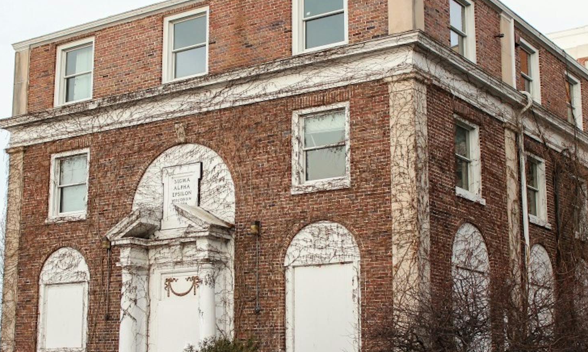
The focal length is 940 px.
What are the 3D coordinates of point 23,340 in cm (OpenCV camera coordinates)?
(-667, 407, 2293)

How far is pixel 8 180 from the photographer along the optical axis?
24.3 meters

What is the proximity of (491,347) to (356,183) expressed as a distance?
4605 mm

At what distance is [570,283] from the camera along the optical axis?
21.9 metres

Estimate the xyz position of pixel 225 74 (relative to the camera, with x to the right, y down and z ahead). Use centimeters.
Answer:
(-151, -223, 2060)

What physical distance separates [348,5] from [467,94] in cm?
329

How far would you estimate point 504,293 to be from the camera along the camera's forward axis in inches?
622

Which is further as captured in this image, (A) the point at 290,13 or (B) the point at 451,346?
(A) the point at 290,13

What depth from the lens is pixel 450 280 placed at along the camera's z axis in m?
17.0

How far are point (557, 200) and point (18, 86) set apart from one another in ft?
47.0

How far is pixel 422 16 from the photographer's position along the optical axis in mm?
18920

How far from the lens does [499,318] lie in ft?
50.6

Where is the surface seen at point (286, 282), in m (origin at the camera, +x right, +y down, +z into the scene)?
(-0.16, 2.15, 19.02)

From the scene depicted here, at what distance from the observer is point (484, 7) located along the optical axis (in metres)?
22.1

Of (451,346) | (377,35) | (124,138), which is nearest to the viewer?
(451,346)

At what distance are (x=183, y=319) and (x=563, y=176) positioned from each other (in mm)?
10694

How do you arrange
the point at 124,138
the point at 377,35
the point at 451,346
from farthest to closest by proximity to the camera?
1. the point at 124,138
2. the point at 377,35
3. the point at 451,346

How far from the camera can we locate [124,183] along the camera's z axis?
22082mm

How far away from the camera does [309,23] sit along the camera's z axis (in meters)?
20.2

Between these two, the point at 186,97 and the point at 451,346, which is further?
the point at 186,97

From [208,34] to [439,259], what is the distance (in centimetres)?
758

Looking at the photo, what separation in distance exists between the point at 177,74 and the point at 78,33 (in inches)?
135
